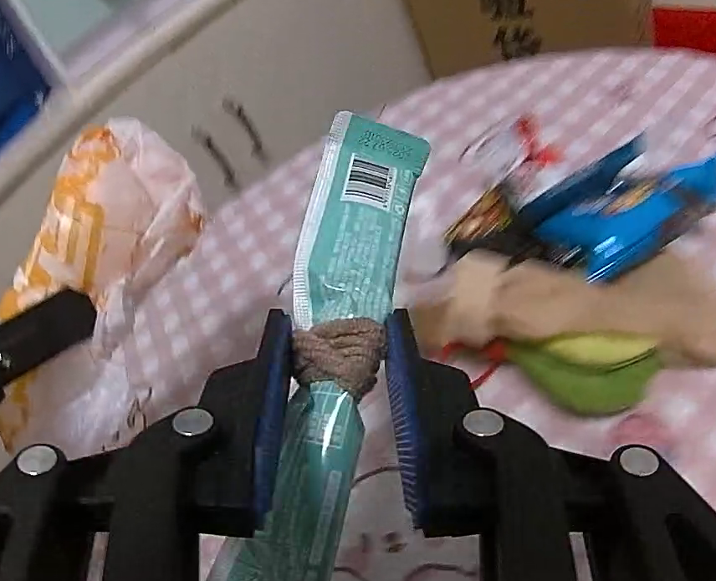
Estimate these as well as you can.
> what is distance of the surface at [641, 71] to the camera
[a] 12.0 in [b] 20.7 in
a
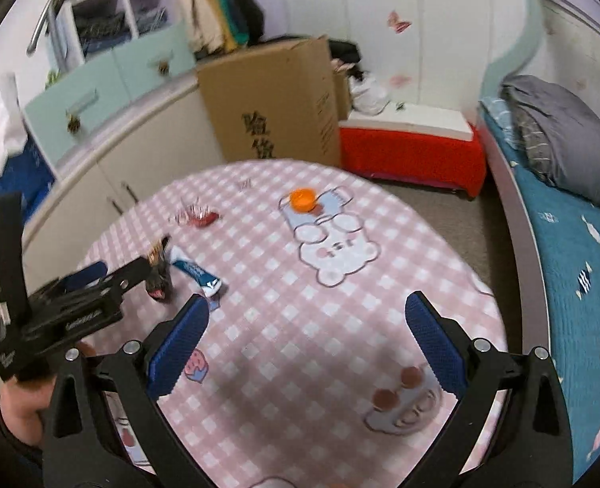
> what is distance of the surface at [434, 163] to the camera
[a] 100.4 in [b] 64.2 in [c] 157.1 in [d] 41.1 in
d
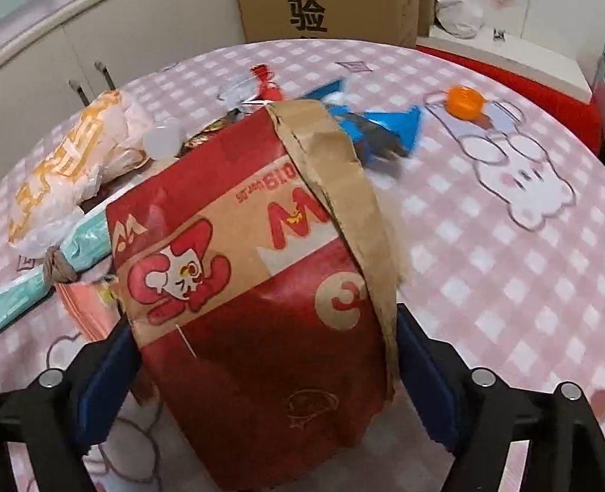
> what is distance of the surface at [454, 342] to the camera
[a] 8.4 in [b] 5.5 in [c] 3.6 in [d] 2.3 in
b
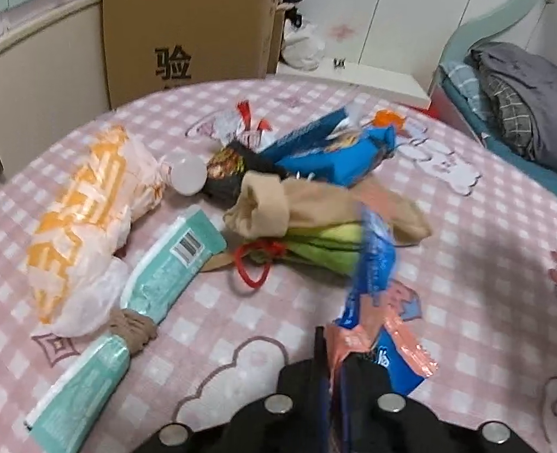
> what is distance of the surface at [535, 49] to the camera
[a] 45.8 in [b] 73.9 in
a
